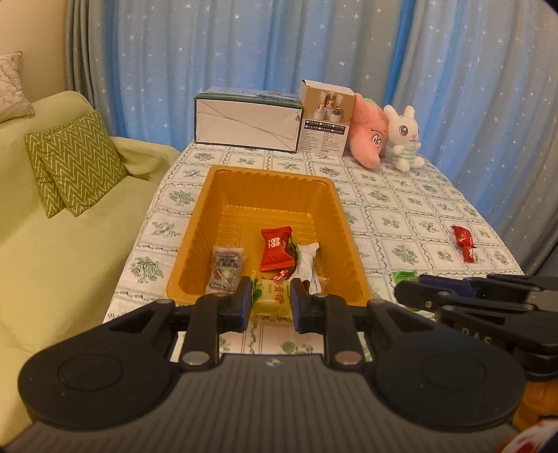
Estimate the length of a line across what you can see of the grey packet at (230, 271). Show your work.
Physical size ≈ 3.9 cm
Edge pixels: (211, 268), (242, 273)
Apparent size = sqrt((242 - 211)^2 + (273 - 268)^2) = 31 px
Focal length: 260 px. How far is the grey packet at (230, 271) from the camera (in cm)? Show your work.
Distance = focal length * physical size / apparent size = 260 * 3.9 / 31 = 32.7 cm
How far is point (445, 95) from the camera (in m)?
0.736
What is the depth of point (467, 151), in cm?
82.3
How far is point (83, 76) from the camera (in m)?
0.957
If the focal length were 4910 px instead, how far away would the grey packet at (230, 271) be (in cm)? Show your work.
Distance = focal length * physical size / apparent size = 4910 * 3.9 / 31 = 617.7 cm
